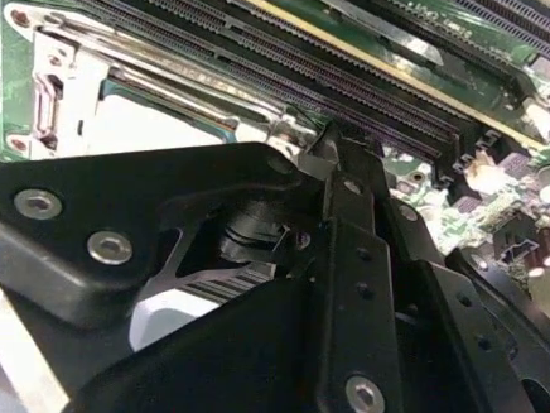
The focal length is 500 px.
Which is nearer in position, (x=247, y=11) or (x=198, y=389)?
(x=198, y=389)

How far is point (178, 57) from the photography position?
0.139m

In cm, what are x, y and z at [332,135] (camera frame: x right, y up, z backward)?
(1.7, 2.0, -14.2)

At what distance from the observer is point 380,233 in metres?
0.117

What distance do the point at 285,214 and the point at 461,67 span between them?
0.176 ft

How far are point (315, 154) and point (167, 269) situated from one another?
0.067m

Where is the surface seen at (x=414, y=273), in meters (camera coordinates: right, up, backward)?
(0.028, -0.013, -0.099)

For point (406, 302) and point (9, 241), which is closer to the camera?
point (9, 241)

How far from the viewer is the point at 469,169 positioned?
0.134 metres

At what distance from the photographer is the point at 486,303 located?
0.106 metres

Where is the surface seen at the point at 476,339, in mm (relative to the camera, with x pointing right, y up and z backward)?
(33, -22, -81)

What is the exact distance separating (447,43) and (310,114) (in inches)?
1.71

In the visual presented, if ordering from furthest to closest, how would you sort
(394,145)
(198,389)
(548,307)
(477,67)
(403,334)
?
(548,307) > (394,145) > (477,67) > (403,334) > (198,389)

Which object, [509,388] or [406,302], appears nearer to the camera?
[509,388]

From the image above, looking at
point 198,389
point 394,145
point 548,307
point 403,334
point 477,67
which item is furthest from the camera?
point 548,307

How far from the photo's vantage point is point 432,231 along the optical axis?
0.579 ft

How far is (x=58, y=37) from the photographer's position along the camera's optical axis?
14.0 centimetres

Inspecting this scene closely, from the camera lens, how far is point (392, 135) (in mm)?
145

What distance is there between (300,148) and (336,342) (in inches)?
3.72

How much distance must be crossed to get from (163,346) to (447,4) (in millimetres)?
100

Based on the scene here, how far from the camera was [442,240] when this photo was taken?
0.591 ft

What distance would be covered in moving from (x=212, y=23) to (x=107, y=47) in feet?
0.106

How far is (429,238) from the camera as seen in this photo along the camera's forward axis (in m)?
0.117
